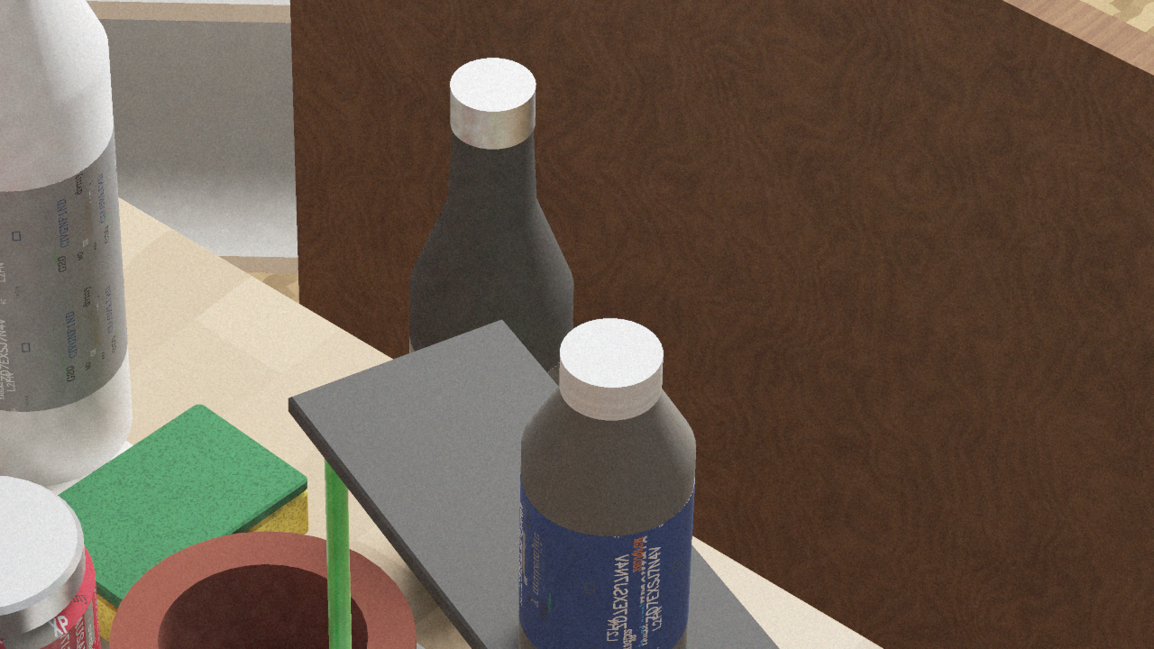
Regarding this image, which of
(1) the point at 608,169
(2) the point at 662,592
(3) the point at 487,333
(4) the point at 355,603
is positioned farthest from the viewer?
(1) the point at 608,169

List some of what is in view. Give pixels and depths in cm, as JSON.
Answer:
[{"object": "bottle", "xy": [606, 500], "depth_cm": 130.9}]

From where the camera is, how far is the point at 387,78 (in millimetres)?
2034

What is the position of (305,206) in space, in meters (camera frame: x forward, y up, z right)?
(2.129, 0.056, -0.129)

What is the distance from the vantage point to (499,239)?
1.599m

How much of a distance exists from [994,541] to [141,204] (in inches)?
43.39

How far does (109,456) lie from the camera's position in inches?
69.31

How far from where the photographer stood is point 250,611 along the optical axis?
1.668 m

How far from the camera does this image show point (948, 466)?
1912mm

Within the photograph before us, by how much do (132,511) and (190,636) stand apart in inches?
2.56

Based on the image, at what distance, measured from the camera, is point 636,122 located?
6.336ft

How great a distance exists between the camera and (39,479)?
5.733 ft

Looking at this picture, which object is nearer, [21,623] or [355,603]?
[21,623]

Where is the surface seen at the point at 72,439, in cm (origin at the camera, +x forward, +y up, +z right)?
(173.9, -4.4, -19.5)

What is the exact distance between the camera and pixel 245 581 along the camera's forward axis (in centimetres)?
165.7

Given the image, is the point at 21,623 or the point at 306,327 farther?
the point at 306,327

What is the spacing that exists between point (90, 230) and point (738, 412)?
0.406 metres

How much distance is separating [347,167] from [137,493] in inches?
16.22
